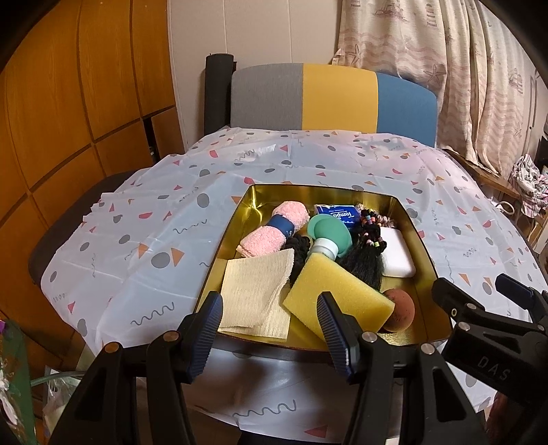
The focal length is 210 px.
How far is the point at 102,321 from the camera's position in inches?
8.42

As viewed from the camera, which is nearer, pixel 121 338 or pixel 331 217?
pixel 121 338

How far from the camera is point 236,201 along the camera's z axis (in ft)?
1.394

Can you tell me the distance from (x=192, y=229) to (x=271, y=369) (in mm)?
273

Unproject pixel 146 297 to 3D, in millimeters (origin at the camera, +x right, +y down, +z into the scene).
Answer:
(-172, 81, 253)

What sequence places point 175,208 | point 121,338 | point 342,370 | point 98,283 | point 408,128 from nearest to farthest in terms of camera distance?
1. point 342,370
2. point 121,338
3. point 98,283
4. point 175,208
5. point 408,128

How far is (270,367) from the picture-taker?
19.1 cm

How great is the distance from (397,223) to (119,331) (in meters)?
0.469

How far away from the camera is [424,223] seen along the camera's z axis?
0.362 m

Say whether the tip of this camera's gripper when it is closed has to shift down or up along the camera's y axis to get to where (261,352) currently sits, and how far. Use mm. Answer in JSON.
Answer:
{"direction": "down", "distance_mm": 75}

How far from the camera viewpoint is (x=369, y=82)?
2.410 feet

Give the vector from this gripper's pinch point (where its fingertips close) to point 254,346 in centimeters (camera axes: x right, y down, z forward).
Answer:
(-1.3, 6.2, 4.2)

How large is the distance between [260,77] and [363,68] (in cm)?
55.3

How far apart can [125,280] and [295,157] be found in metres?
0.563

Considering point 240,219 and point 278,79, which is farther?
point 278,79

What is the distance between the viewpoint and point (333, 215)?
0.320 meters

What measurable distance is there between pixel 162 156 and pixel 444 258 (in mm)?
1431

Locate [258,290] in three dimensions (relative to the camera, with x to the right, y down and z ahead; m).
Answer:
(-0.012, 0.058, 0.234)

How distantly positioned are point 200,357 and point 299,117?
3.507 ft

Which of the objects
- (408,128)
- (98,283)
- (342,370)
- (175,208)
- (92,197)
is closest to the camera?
(342,370)

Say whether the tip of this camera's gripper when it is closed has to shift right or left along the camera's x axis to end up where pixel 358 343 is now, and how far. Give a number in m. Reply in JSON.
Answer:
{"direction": "right", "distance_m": 0.036}

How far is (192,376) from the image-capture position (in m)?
0.062

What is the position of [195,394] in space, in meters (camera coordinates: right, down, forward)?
(-0.078, 0.165, 0.169)

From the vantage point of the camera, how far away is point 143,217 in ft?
1.326

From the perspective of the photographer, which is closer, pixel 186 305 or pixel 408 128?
pixel 186 305

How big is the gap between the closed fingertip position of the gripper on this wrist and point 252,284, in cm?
11.6

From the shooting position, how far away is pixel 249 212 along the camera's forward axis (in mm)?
377
